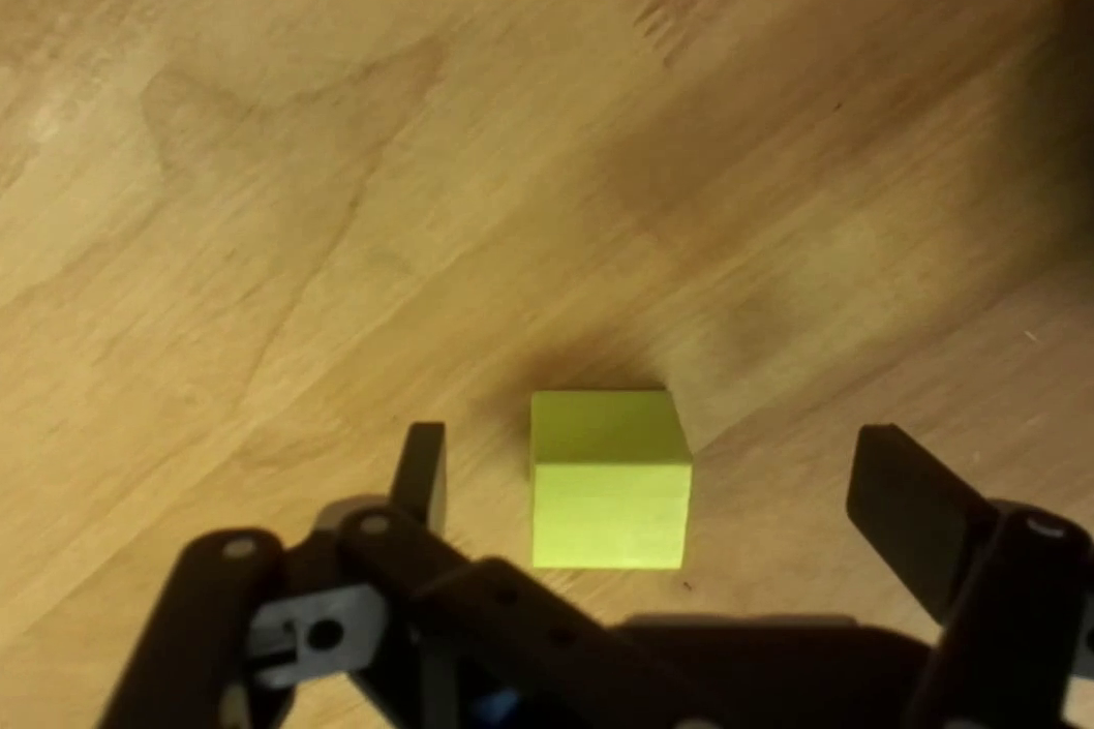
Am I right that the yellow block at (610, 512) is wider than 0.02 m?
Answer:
Yes
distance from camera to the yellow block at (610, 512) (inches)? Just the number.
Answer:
7
